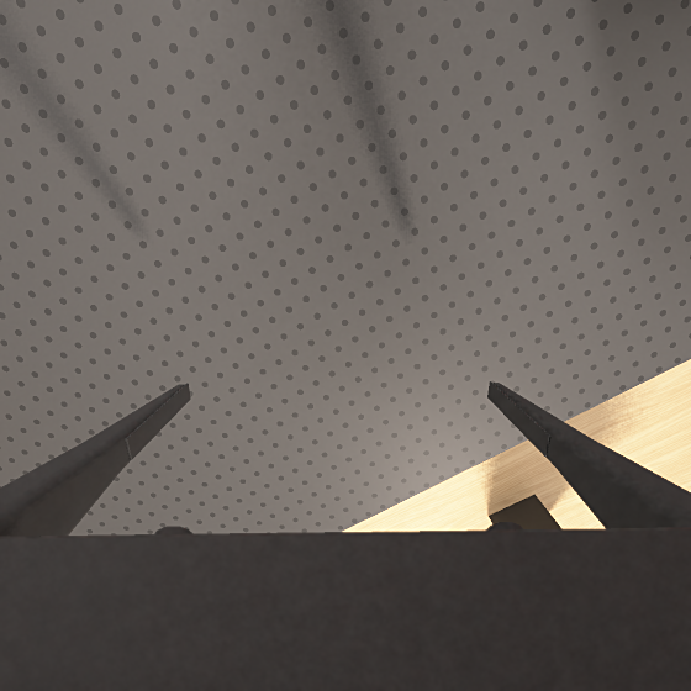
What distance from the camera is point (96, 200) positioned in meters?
0.14

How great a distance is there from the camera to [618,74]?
0.13m

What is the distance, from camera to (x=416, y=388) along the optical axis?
0.538 feet

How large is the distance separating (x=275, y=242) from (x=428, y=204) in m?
0.07

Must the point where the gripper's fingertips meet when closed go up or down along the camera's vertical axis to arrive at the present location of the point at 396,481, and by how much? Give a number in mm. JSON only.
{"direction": "down", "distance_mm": 60}

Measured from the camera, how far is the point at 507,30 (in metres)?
0.12

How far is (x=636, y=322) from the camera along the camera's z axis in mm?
156

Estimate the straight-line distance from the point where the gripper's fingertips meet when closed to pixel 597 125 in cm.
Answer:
14.8

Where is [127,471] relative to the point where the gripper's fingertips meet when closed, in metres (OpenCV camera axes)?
(-0.115, 0.052, 0.058)

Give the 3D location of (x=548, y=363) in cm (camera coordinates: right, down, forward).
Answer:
(10.1, 0.9, 16.2)

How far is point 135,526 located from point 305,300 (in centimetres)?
16.5

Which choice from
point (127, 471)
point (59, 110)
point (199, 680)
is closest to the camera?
point (199, 680)

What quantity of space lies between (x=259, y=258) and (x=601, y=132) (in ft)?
0.49

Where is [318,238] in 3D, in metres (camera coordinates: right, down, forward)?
(-0.012, -0.046, 0.142)

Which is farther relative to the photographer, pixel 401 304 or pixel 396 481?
pixel 396 481

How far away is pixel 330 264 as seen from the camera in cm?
14.5

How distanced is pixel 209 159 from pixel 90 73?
0.05 m

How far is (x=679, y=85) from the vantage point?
12.8 cm

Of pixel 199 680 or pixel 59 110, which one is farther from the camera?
pixel 59 110

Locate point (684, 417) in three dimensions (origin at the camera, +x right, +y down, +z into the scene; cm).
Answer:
(123.8, 26.4, 119.1)

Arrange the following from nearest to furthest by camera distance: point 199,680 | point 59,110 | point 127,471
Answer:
1. point 199,680
2. point 59,110
3. point 127,471

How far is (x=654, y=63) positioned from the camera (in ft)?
0.41

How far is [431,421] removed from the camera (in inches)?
6.69

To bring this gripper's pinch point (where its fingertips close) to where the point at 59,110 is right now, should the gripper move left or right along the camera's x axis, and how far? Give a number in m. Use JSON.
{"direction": "left", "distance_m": 0.108}

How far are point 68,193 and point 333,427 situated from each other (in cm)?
15.5

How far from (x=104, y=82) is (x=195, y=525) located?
0.697 feet
